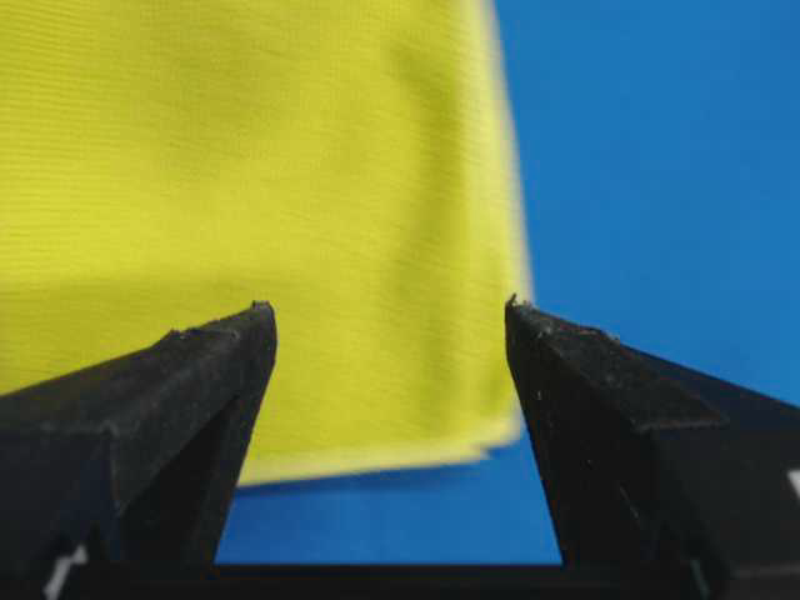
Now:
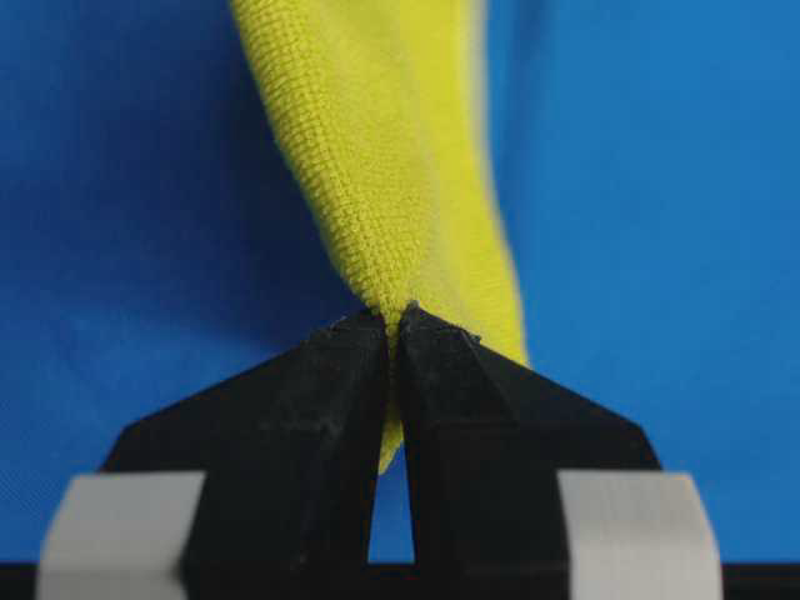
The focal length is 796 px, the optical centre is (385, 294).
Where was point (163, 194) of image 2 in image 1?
out of view
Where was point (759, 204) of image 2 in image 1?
[675, 49]
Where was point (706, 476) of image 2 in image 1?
hidden
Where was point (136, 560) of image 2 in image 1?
moved
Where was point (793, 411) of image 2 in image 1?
[764, 308]
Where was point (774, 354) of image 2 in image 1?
[727, 238]
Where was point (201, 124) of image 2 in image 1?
out of view
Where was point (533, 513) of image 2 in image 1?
on the gripper
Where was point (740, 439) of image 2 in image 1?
[703, 354]
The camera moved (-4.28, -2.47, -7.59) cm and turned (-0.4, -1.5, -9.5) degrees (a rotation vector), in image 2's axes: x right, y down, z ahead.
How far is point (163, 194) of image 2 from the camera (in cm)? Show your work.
Same point in image 1: out of view, so can't triangulate
Estimated depth ≈ 28.3 cm
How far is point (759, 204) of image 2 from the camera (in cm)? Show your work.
Same point in image 1: (675, 49)
Lens distortion: small
Corrected for the turn = (675, 49) rotated by (0.4, 1.5, 9.5) degrees = (737, 94)
Parallax in y = 94 - 204 = -110 px
Pixels from centre = 94 - 294 = -200 px
Depth = (focal length × move down - pixels from centre × move ahead) / parallax = (796 × (-2.47) - (-200) × (-7.59)) / (-110) = (-1966.12 - 1518) / (-110) = -3484.12 / (-110) = 31.7 cm
